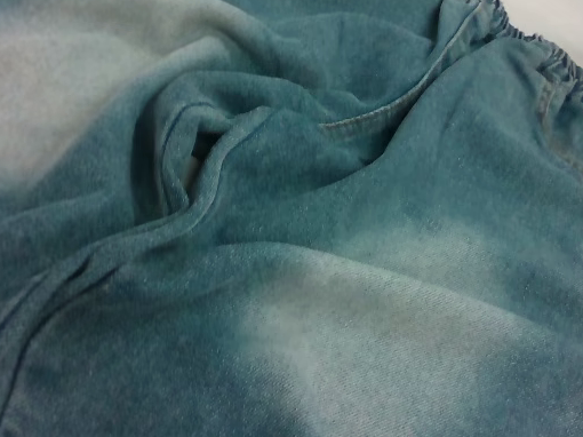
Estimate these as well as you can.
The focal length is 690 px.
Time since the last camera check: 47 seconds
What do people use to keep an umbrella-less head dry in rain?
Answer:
A hood or a rain hat.
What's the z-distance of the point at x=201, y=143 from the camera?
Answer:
~10.4 in
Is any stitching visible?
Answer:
Yes, along a seam.
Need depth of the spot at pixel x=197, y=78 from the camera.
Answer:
~11.2 in
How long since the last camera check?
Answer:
The last camera check was 47 seconds ago.
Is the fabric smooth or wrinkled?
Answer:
The fabric is wrinkled and lying in loose folds.
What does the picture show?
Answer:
A close-up of a crumpled blue denim garment with faded pale patches and a gathered elastic edge at the top right.
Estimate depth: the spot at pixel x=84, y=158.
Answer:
~9.3 in
